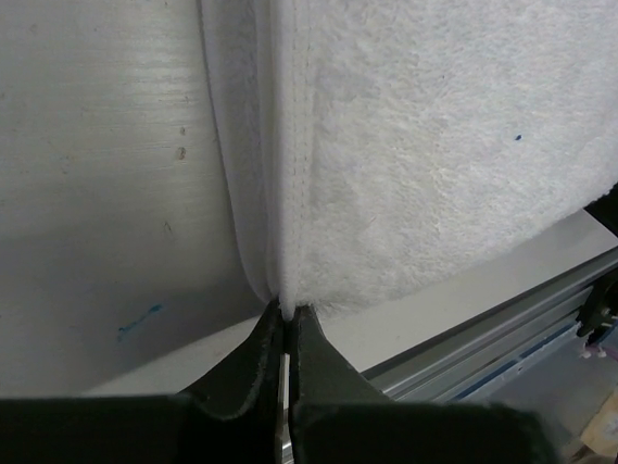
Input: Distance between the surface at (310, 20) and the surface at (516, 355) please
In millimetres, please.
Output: 334 mm
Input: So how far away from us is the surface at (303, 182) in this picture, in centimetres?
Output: 12 cm
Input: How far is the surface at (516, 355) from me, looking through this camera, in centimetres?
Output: 34 cm
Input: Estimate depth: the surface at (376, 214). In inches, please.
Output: 5 in
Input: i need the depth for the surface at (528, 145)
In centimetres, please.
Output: 16 cm
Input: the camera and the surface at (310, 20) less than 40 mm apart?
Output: nope
